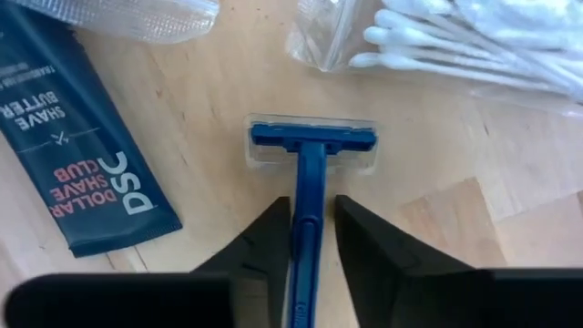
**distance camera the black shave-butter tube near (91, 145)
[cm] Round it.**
10cm.

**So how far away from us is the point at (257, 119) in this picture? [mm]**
103mm.

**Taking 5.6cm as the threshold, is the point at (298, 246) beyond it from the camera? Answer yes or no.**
Yes.

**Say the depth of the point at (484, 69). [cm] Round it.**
9cm.

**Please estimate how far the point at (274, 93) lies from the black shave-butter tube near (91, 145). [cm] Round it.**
6cm.

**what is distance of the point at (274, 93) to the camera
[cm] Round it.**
10cm.

